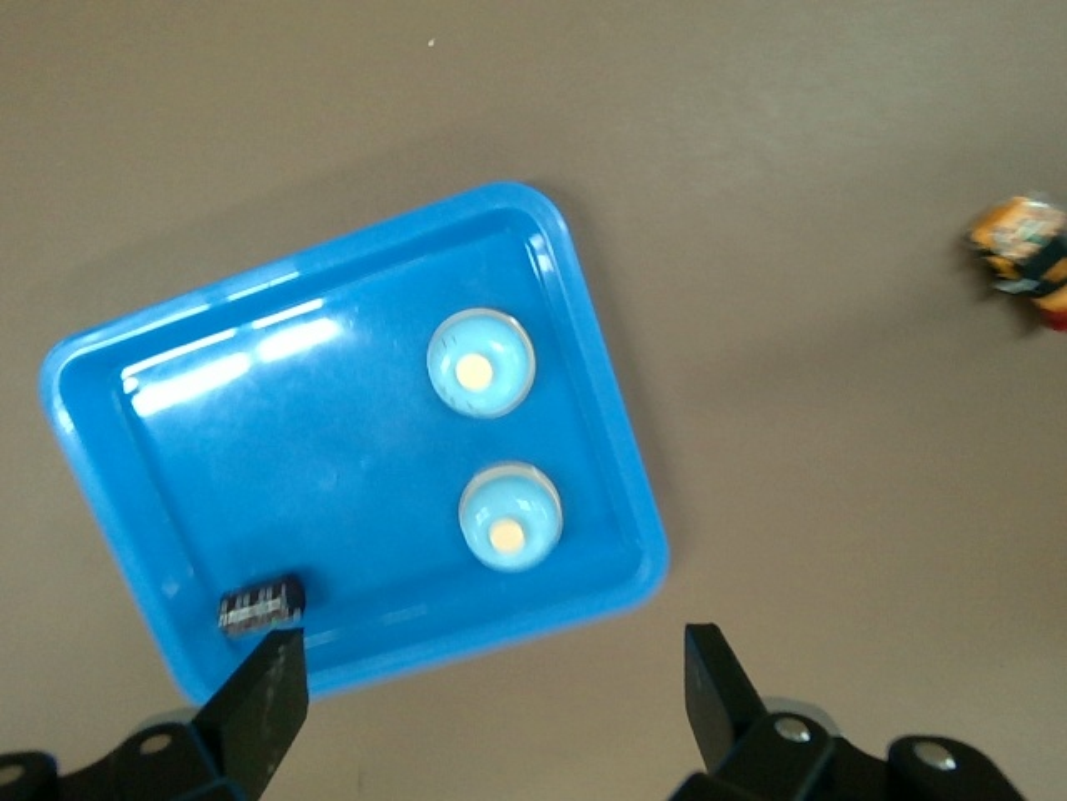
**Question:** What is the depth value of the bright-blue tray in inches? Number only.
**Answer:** 16.4

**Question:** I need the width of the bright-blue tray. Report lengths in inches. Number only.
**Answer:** 13.1

